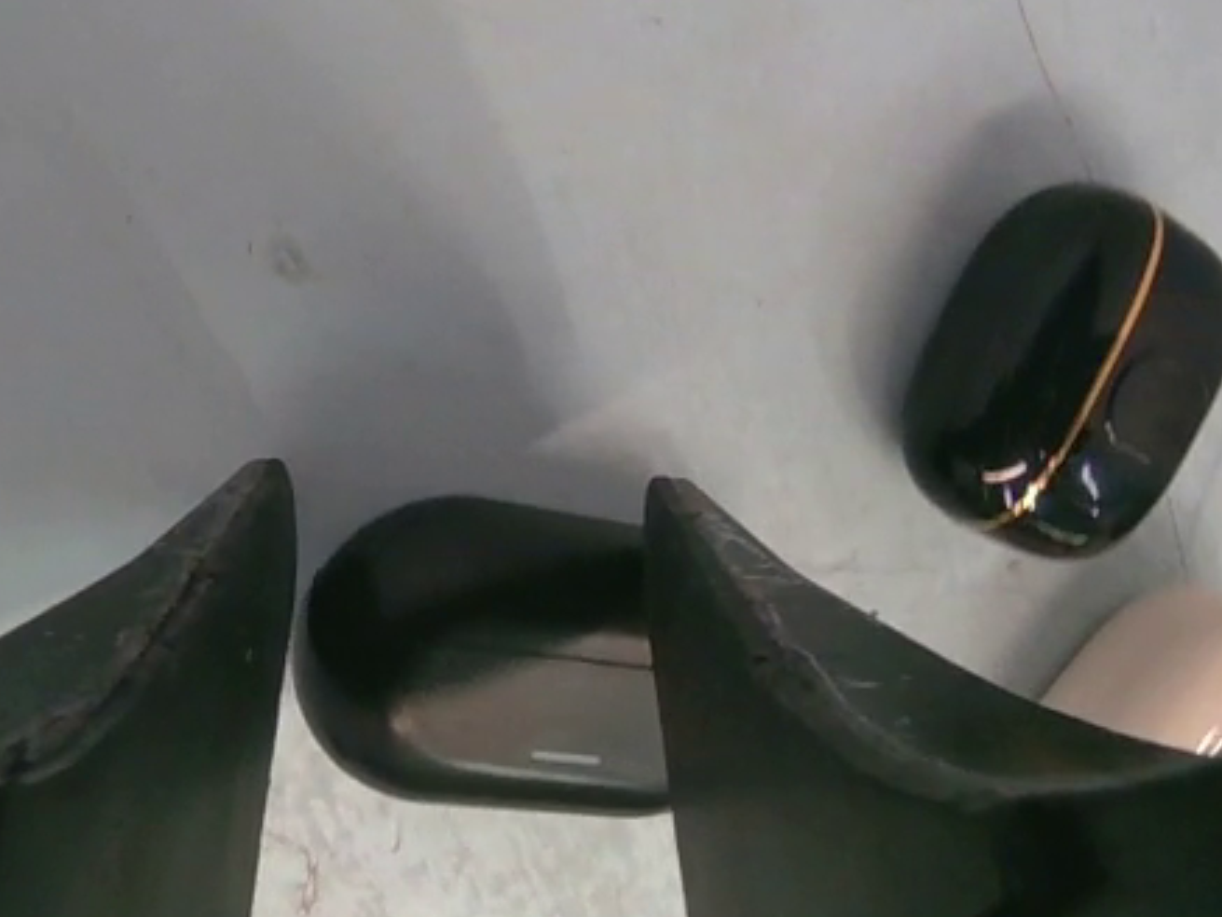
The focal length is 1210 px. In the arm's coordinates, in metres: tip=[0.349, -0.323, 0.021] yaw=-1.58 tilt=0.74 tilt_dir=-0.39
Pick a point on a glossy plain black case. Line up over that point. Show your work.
Glossy plain black case: at (473, 650)
Where the gripper would land: (445, 487)
Offset right in the image ~ -0.002 m
Offset up in the image ~ -0.015 m
Image right, in the arm's axes = (cos(yaw), sin(yaw)) = (cos(-1.58), sin(-1.58)) = (-0.009, -1.000)
Image up, in the arm's axes = (-sin(yaw), cos(yaw)) = (1.000, -0.009)
Move = offset right * image right + offset up * image up = -0.002 * (-0.009, -1.000) + (-0.015) * (1.000, -0.009) = (-0.015, 0.002) m
Goal = tip + move = (0.349, -0.323) + (-0.015, 0.002) = (0.334, -0.321) m
Length of the move = sqrt((-0.015)**2 + 0.002**2) = 0.015 m
Lined up before moving (within 0.02 m)? 0.015 < 0.02, so yes
